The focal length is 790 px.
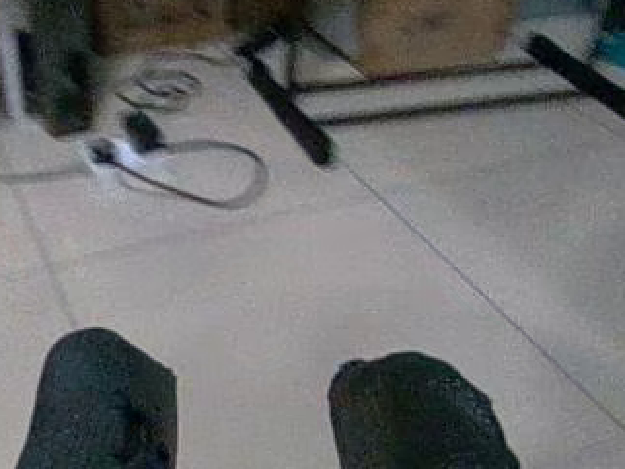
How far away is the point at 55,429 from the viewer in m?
0.069

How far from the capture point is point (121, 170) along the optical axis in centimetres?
124.8

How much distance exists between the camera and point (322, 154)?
1.325 meters

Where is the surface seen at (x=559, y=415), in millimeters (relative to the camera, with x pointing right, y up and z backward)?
(285, -212, -956)

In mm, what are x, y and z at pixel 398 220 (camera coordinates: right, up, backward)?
(126, 18, -1228)

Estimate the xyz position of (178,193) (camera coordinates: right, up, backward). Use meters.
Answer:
(-0.210, 0.063, -1.231)

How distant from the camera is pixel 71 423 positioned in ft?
0.230

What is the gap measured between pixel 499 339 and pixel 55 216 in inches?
25.61

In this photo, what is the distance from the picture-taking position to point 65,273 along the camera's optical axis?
1054 mm

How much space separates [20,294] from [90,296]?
0.095 meters

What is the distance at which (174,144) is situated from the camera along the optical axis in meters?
1.345

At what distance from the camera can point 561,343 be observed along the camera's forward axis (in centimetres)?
104.9

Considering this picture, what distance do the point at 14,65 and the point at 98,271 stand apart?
0.461 meters

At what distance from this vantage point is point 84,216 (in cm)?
116.3

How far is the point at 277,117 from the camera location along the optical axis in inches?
56.89
